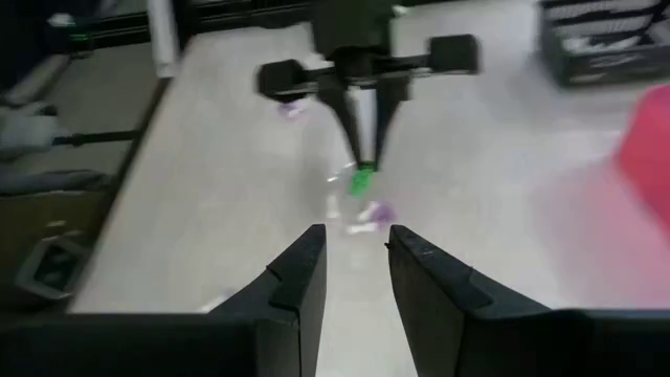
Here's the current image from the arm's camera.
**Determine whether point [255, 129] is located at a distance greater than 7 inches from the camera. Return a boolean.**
True

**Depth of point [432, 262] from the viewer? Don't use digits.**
Three inches

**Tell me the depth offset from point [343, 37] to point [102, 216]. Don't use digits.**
Five inches

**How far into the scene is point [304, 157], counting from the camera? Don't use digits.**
Fourteen inches

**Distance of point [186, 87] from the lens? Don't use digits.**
Nineteen inches

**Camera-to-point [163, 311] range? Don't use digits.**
Eleven inches

